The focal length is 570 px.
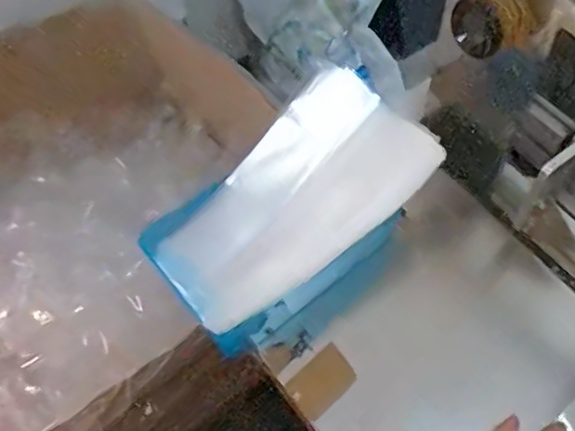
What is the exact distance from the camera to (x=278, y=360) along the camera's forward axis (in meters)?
0.479

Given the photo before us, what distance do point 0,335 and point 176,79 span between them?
0.442 meters

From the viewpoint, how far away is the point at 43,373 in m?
0.714

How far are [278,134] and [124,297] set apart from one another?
0.360 m

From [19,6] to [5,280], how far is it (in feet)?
1.348

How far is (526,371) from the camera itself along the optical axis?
0.579 meters

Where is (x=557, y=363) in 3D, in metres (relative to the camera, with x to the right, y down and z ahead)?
(0.277, 0.152, 0.563)

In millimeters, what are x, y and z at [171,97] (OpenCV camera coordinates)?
(-180, -186, 920)

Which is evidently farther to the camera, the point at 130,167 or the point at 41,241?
the point at 130,167

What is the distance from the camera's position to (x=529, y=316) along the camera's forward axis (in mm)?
578

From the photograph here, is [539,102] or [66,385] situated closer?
[539,102]

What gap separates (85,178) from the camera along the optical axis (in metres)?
0.866

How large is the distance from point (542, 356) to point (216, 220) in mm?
365

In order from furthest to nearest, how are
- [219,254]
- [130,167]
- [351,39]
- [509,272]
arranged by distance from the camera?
1. [351,39]
2. [130,167]
3. [509,272]
4. [219,254]

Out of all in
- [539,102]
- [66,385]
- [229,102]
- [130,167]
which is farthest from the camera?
[229,102]

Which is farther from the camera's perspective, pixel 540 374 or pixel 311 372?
pixel 540 374

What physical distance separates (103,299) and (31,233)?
138 millimetres

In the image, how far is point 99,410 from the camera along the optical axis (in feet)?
1.765

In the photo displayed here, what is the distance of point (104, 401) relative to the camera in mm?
540

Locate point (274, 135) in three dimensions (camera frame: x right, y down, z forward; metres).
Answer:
(-0.010, -0.068, 0.485)

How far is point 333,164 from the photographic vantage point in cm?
47.8

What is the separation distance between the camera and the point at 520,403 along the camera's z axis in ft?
1.894

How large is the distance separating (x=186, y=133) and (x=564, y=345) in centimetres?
60.8
